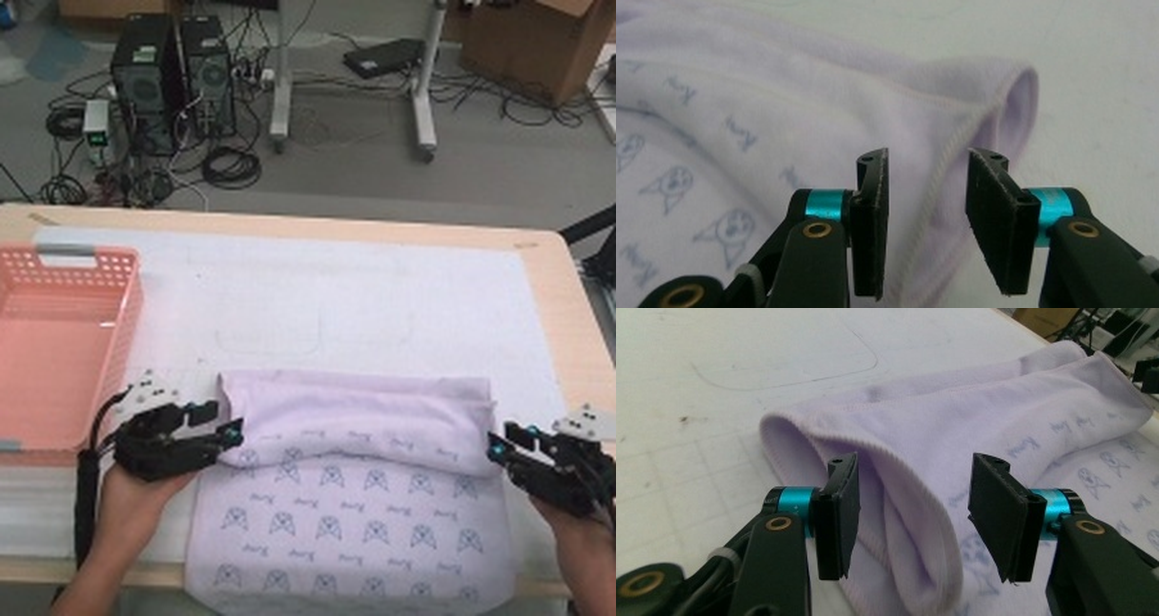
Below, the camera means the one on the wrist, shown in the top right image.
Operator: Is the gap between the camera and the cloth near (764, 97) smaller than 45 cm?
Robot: Yes.
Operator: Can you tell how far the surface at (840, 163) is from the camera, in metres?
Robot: Around 0.159 m.
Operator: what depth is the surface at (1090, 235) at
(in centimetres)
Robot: Around 6.5 cm.
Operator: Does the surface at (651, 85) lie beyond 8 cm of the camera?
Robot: Yes.
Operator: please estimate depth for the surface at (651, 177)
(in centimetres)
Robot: Around 18.8 cm.
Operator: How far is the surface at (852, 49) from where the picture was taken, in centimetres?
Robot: Around 22.8 cm.
